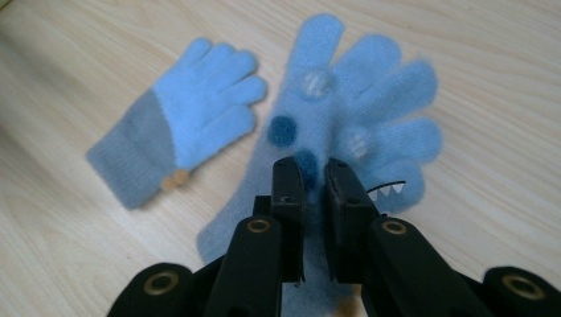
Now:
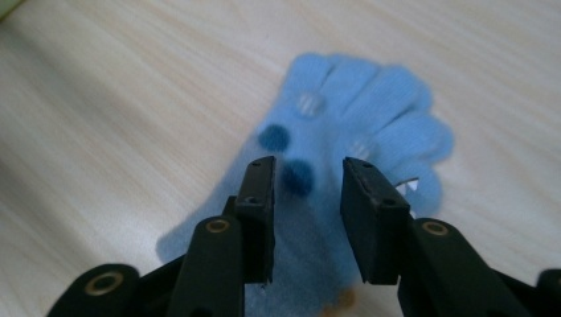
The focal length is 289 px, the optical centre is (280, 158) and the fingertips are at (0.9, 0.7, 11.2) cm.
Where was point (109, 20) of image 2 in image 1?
[59, 21]
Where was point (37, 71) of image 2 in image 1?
[9, 56]
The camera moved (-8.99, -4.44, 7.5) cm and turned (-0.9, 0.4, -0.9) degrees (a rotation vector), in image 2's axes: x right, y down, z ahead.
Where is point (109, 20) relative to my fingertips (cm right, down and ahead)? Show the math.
In image 1: (59, 21)
Lens distortion: small
Corrected for the turn = (59, 21) rotated by (0.9, -0.4, 0.9) degrees = (56, 11)
Disparity in x = 56 - 109 = -53 px
Pixels from centre = 56 - 280 = -224 px
Depth = (focal length * move right - pixels from centre * move ahead) / disparity = (289 * (-8.99) - (-224) * 7.5) / (-53) = (-2598.11 - (-1680)) / (-53) = -918.11 / (-53) = 17.3 cm
Right of the camera = (x - centre x) * depth / focal length = (109 - 280) * 17.3 / 289 = -10.2 cm
Down from the camera = (y - centre y) * depth / focal length = (20 - 158) * 17.3 / 289 = -8.3 cm
From the fingertips = (right, down, depth) - fingertips = (-10.2, -8.3, 17.3) - (0.9, 0.7, 11.2) = (-11.1, -9.0, 6.1) cm
Between the fingers? no
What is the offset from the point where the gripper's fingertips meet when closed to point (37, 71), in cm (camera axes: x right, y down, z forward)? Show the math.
In image 1: (9, 56)
Lens distortion: small
Corrected for the turn = (9, 56) rotated by (0.9, -0.4, 0.9) degrees = (5, 46)
Disparity in x = 5 - 37 = -32 px
Pixels from centre = 5 - 280 = -275 px
Depth = (focal length * move right - pixels from centre * move ahead) / disparity = (289 * (-8.99) - (-275) * 7.5) / (-32) = (-2598.11 - (-2062.5)) / (-32) = -535.61 / (-32) = 16.7 cm
Right of the camera = (x - centre x) * depth / focal length = (37 - 280) * 16.7 / 289 = -14.0 cm
Down from the camera = (y - centre y) * depth / focal length = (71 - 158) * 16.7 / 289 = -5.0 cm
From the fingertips = (right, down, depth) - fingertips = (-14.0, -5.0, 16.7) - (0.9, 0.7, 11.2) = (-14.9, -5.7, 5.5) cm
Between the fingers? no
